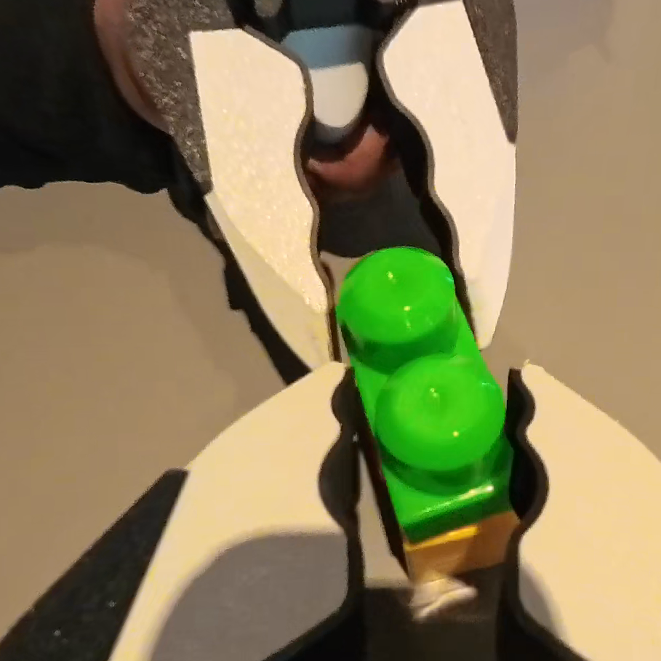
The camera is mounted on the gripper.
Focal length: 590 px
Which one is closer up, the point at 43,393 or the point at 650,540? the point at 650,540
Which is nearer to us in this shot, the point at 289,302 or the point at 89,449? the point at 289,302
From where the camera stands, is the point at 216,603 or the point at 127,431 closer? the point at 216,603
What's the depth of the point at 433,220 in this frame? 16.6cm
